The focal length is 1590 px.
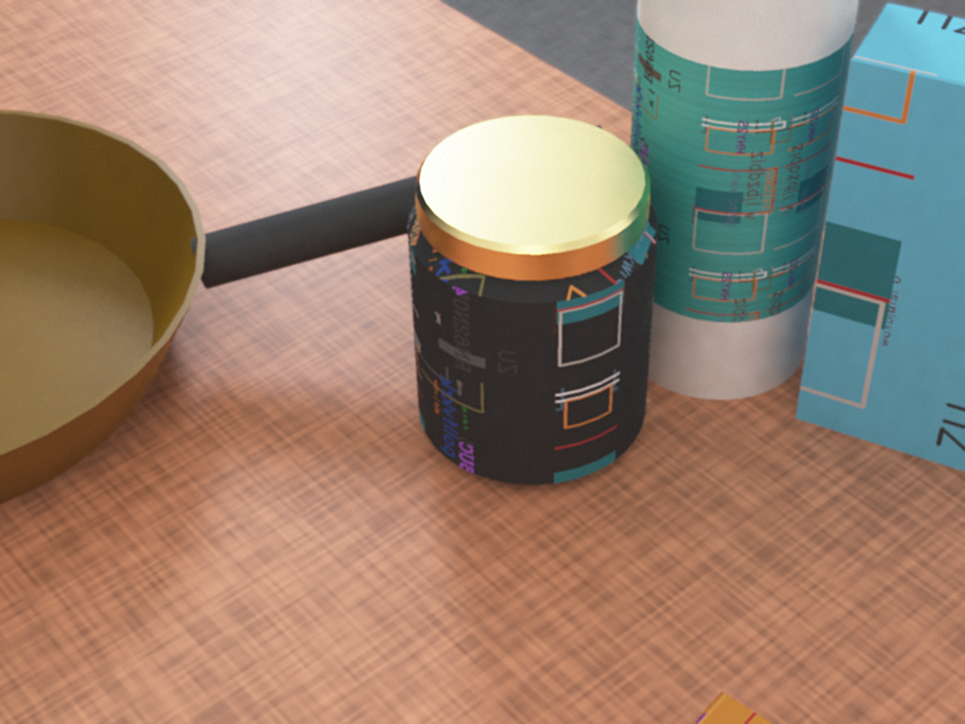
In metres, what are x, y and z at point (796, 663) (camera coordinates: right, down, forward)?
(0.105, 0.101, 0.534)

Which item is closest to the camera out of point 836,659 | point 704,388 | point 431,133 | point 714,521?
point 836,659

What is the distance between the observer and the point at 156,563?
573 mm

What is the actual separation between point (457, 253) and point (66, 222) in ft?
0.840

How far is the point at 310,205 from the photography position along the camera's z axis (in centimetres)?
64.5

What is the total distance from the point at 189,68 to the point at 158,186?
0.544 feet

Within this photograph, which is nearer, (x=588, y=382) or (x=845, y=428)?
(x=588, y=382)

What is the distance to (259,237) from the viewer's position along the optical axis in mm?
639

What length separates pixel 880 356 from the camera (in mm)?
584

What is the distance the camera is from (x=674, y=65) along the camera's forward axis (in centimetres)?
54.4

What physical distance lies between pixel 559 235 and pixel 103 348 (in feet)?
0.739

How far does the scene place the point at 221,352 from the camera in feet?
2.161

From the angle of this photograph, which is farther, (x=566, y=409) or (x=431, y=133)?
(x=431, y=133)

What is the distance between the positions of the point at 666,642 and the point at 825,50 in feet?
0.679

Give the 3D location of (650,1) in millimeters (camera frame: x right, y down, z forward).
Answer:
(57, -122, 541)

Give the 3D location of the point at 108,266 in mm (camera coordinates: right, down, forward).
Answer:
(-163, -42, 697)

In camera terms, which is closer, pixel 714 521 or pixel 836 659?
pixel 836 659

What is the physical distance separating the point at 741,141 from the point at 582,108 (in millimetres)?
249

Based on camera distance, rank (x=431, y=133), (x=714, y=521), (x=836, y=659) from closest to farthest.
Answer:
(x=836, y=659) → (x=714, y=521) → (x=431, y=133)

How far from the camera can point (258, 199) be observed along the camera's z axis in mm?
739

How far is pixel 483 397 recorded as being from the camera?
1.858 ft

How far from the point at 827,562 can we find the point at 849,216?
12.3 cm

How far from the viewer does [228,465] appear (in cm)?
60.9
